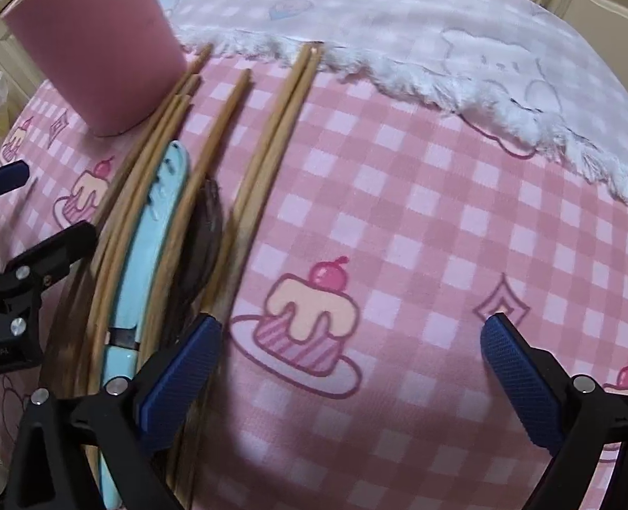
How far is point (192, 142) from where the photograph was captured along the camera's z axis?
15.3 cm

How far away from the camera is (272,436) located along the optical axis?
112 mm

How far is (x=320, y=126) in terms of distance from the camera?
0.478 ft

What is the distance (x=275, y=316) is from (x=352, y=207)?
5.4 centimetres

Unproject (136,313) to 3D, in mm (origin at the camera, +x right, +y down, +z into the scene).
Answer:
(-79, 27, 127)

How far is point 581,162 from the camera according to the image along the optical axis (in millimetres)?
121

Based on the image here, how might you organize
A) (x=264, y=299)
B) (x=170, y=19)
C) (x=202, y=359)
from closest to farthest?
(x=202, y=359) → (x=264, y=299) → (x=170, y=19)

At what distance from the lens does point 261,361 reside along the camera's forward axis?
0.121m

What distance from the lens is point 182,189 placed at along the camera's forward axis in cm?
14.2

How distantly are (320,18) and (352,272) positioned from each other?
0.532 feet

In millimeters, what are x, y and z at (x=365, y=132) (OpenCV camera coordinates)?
(23, -57, 142)

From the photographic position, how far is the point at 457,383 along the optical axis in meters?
0.109

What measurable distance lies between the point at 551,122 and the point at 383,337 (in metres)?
0.139

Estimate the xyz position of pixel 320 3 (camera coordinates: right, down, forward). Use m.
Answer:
(-0.001, -0.172, 0.175)

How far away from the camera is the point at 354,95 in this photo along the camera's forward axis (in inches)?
5.86

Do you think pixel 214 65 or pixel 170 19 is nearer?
pixel 214 65

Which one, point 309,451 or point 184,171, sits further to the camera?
point 184,171

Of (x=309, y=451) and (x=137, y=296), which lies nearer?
(x=309, y=451)

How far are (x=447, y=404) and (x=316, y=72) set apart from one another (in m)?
0.171

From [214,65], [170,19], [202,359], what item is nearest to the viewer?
[202,359]

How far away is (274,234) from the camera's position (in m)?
0.134

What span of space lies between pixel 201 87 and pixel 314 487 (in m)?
0.207

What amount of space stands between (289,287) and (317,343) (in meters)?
0.024
